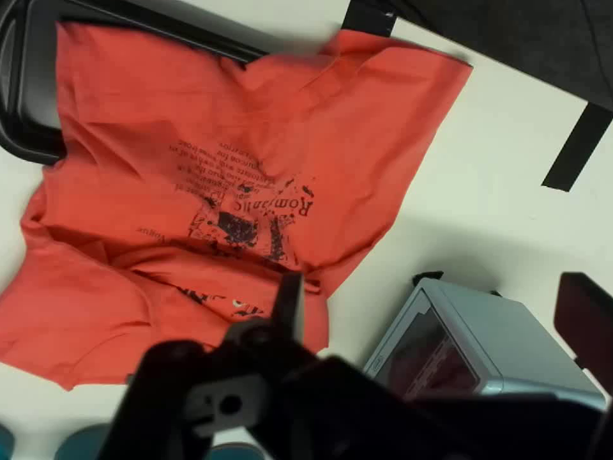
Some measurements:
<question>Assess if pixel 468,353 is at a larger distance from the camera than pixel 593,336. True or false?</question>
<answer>true</answer>
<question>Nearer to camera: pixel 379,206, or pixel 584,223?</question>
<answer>It looks like pixel 379,206 is nearer.</answer>
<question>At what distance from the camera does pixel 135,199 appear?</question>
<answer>486 mm.</answer>
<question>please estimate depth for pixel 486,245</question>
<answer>I'd say 621 mm.</answer>
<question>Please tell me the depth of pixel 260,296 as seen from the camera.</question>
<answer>That's 574 mm.</answer>
